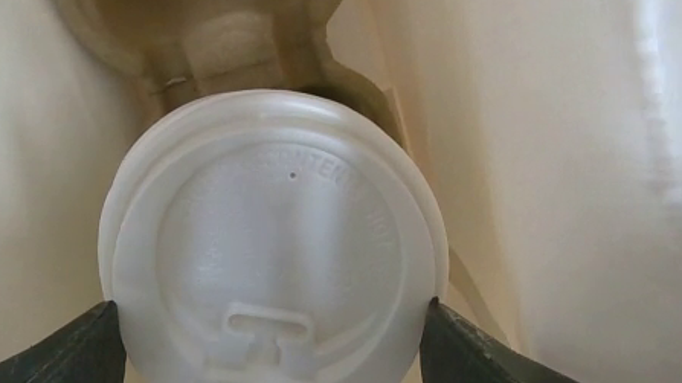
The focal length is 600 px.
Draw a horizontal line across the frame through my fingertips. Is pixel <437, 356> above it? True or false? False.
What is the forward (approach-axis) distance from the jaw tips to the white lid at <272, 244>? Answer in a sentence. Depth-wise, along the approach, the white lid at <272, 244> lies in front of the fingers by 0.007 meters.
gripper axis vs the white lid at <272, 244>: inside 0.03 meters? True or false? True
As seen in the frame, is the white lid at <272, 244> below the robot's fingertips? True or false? False.
